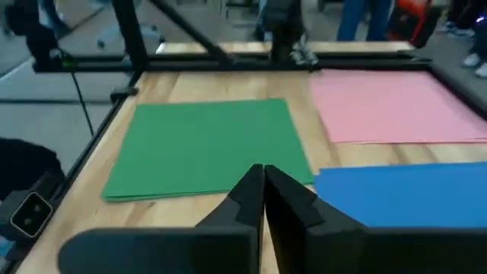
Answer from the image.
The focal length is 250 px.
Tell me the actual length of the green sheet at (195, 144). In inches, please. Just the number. 12.2
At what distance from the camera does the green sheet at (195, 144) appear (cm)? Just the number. 43.2
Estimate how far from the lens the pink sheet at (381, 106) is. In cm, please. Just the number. 50.1
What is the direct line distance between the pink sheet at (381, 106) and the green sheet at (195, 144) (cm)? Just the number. 38.1
